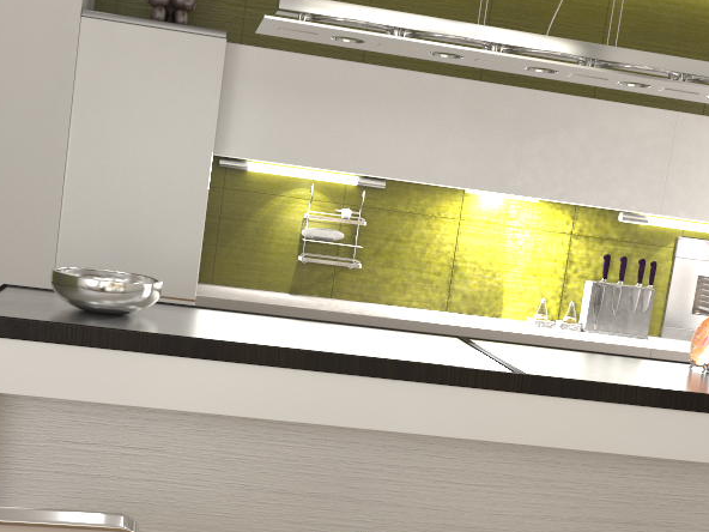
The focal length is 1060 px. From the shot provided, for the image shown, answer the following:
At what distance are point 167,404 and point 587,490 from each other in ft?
4.27

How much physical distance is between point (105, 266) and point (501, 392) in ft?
5.83

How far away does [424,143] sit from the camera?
429 centimetres

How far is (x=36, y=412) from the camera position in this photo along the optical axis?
2887 millimetres

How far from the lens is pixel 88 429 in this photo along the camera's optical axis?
2.91 metres

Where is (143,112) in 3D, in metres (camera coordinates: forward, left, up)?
(3.98, 0.79, 0.57)

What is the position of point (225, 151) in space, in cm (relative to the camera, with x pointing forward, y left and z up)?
(417, 50, 45)

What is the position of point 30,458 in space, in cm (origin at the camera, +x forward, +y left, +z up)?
(290, 90, -53)

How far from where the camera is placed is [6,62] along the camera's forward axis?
388cm

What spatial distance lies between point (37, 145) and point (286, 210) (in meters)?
1.11

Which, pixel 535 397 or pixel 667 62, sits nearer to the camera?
pixel 535 397

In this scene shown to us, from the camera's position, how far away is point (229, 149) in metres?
4.17

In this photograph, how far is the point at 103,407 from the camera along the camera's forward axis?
2915mm

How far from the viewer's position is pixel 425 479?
122 inches

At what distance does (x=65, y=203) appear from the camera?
3.96 meters

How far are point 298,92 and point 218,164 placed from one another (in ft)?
1.74

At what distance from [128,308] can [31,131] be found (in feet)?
4.25

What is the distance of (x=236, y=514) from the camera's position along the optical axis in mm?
3006

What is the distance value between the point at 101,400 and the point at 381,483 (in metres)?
0.86

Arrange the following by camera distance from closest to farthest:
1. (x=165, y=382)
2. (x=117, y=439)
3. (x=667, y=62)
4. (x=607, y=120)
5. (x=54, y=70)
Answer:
(x=165, y=382) < (x=117, y=439) < (x=667, y=62) < (x=54, y=70) < (x=607, y=120)

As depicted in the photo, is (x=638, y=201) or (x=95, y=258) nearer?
(x=95, y=258)

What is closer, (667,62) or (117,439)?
(117,439)

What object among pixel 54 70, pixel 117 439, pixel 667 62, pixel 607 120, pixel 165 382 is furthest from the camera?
pixel 607 120
